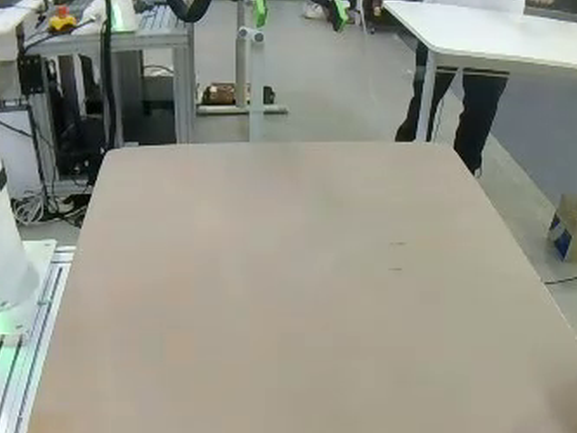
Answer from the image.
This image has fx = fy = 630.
farther of the surface at (541, 409) and the surface at (51, 52)	the surface at (51, 52)
less depth (the surface at (40, 111) vs the surface at (269, 187))	the surface at (269, 187)
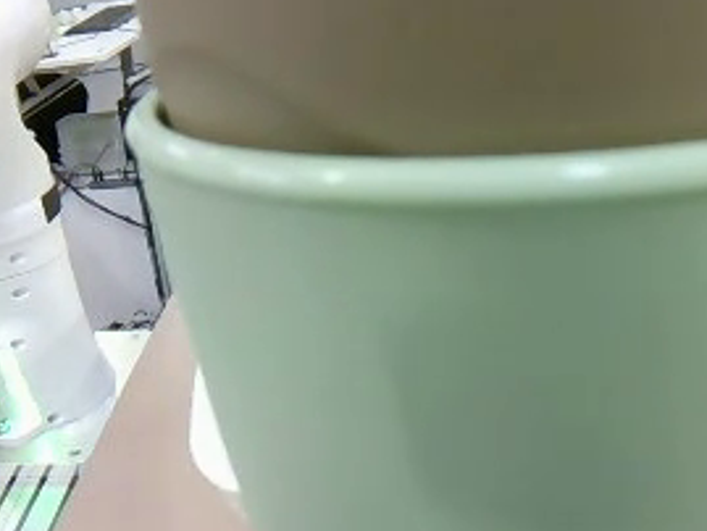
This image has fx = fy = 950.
farther of the surface at (64, 119) and the surface at (24, 156)	the surface at (64, 119)
less depth (the surface at (69, 122) vs the surface at (314, 232))	the surface at (314, 232)
